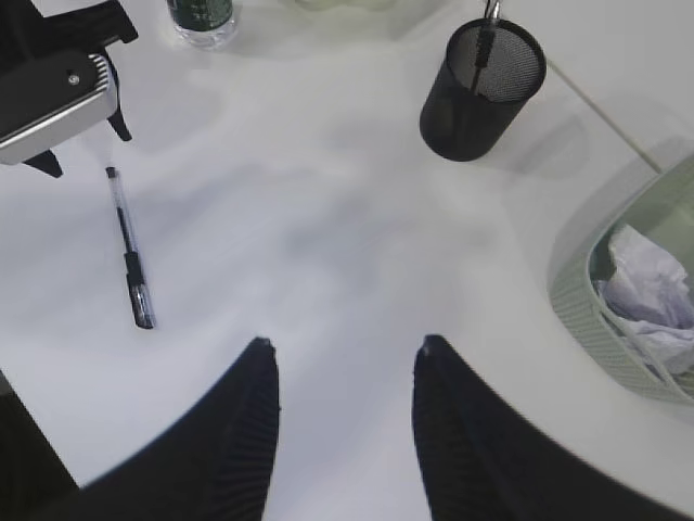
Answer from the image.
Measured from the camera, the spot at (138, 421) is 419 millimetres away.
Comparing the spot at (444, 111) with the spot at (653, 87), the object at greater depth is the spot at (653, 87).
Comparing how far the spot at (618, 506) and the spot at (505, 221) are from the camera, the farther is the spot at (505, 221).
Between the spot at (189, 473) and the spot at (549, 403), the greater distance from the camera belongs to the spot at (549, 403).
